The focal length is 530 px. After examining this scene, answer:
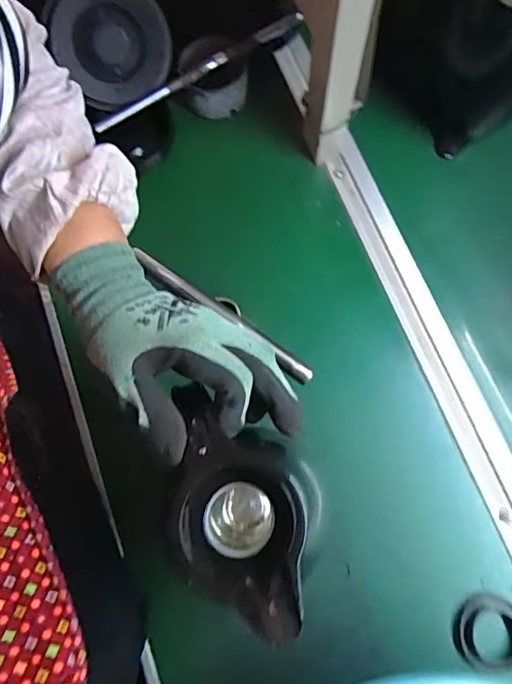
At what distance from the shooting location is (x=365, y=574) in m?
0.47

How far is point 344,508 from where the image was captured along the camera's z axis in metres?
0.49

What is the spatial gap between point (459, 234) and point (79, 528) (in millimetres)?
546

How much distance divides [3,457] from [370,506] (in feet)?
1.04

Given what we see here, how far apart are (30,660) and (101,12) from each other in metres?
0.55

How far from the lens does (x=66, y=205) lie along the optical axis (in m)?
0.34

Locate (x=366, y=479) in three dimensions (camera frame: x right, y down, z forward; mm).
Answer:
(105, 130, 501)

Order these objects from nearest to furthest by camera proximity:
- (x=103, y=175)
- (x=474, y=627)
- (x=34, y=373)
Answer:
(x=103, y=175)
(x=474, y=627)
(x=34, y=373)

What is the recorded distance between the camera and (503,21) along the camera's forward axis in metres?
0.47

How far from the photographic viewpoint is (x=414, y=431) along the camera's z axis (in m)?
0.50

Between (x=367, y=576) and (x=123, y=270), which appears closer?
(x=123, y=270)

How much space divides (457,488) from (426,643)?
0.13 meters

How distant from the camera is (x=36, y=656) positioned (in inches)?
14.40

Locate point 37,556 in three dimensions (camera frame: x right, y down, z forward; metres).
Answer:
(-0.160, 0.157, 0.396)

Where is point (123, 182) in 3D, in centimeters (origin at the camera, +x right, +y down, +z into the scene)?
(-9.6, -11.6, 38.1)

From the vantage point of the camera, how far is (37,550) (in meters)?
0.40

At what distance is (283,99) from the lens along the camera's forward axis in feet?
2.08

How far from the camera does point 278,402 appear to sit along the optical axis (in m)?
0.34

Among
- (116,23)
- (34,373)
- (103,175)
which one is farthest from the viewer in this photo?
(34,373)

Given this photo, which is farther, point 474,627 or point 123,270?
point 474,627

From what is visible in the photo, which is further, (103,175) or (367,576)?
(367,576)

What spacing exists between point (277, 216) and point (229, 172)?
2.95 inches

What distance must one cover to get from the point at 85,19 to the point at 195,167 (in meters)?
0.17
